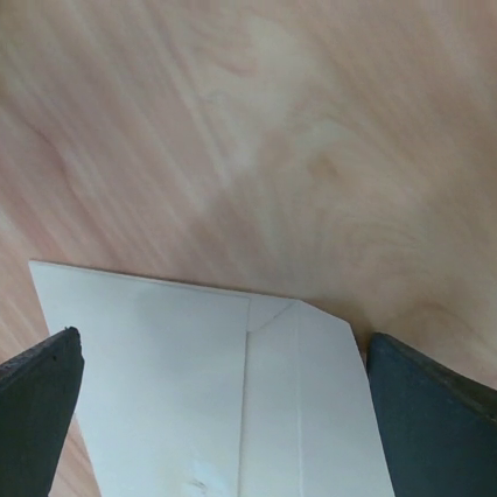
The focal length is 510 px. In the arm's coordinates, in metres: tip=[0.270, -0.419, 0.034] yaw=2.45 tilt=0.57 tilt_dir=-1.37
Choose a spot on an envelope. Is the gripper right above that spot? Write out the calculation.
Envelope: at (225, 414)
Going straight down, the gripper lands at: (251, 311)
Error right in the image ≈ -0.008 m
Error up in the image ≈ -0.050 m
Image right, in the arm's axes = (cos(yaw), sin(yaw)) = (cos(2.45), sin(2.45)) = (-0.770, 0.638)
Image up, in the arm's axes = (-sin(yaw), cos(yaw)) = (-0.638, -0.770)
Move = error right · image right + error up · image up = -0.008 · (-0.770, 0.638) + (-0.050) · (-0.638, -0.770) = (0.038, 0.033) m
Goal = tip + move = (0.270, -0.419) + (0.038, 0.033) = (0.308, -0.386) m
Length of the move = √(0.038² + 0.033²) = 0.050 m
Lined up (within 0.02 m)? 0.050 ≥ 0.02, so no
